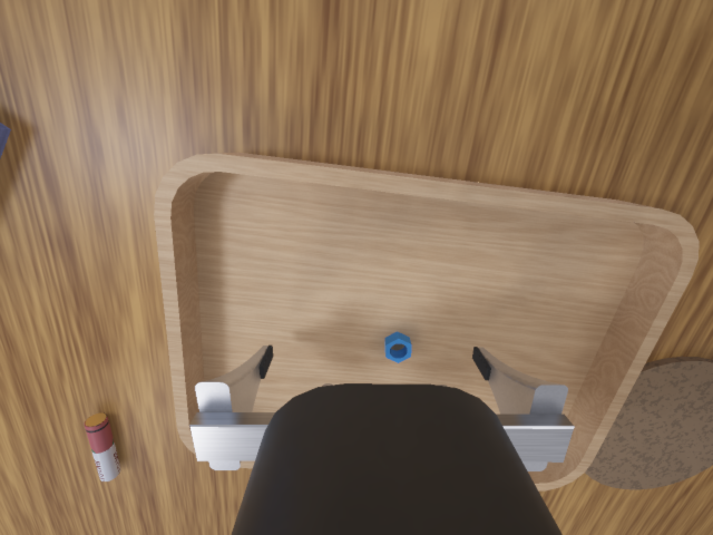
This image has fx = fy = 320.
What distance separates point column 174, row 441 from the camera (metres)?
It's about 0.195 m away.
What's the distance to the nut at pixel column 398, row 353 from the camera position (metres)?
0.165 m, roughly.
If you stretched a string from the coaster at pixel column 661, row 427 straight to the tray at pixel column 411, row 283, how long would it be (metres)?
~0.177 m
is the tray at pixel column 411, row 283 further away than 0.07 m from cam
yes
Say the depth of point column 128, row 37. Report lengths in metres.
It's 0.120 m away.
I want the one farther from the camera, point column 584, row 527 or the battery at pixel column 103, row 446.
Point column 584, row 527 lies farther out.
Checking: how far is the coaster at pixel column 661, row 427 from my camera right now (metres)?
The camera is 0.186 m from the coaster at pixel column 661, row 427.
